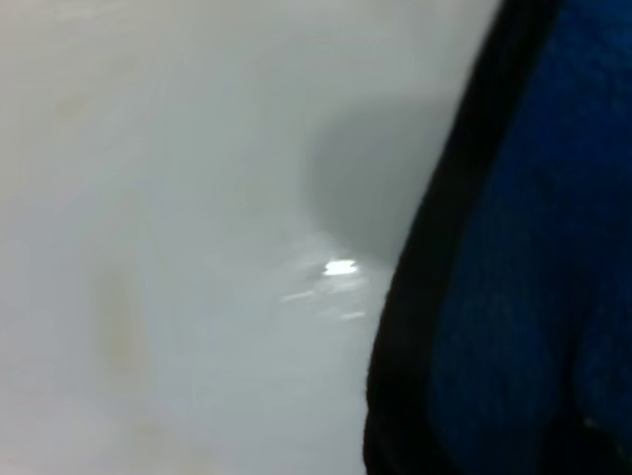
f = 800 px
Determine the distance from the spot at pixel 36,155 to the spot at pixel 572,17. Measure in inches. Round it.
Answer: 4 inches.
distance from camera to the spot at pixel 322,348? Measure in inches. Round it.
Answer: 6 inches.
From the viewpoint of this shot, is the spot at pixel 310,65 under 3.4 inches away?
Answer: No.
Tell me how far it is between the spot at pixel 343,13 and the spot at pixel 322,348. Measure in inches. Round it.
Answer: 2 inches.
